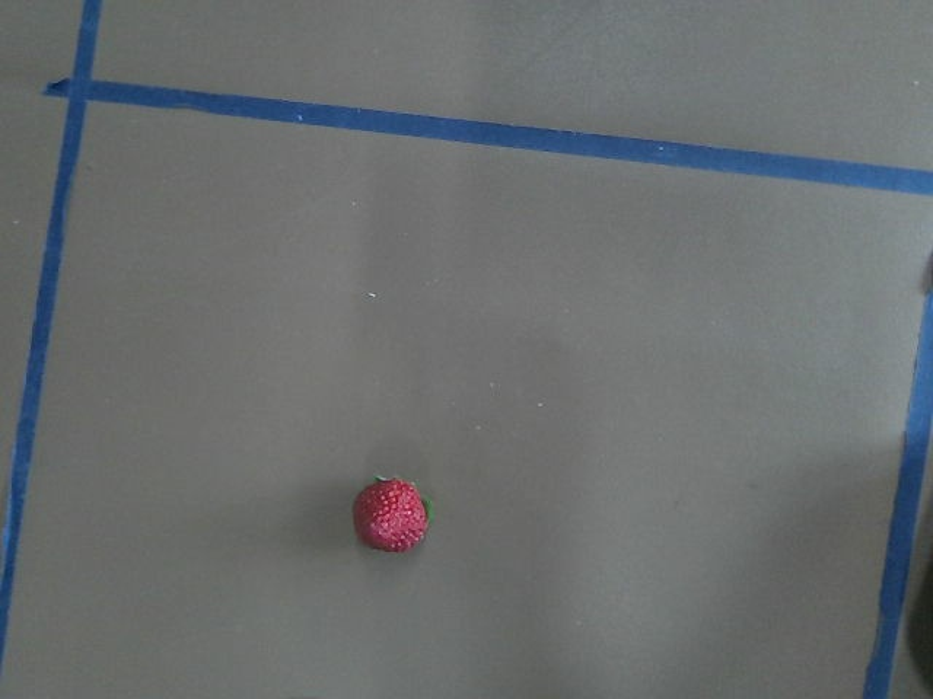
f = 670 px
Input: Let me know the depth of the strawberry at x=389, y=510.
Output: Looks like 0.280 metres.
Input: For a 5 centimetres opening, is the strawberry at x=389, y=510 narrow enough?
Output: yes
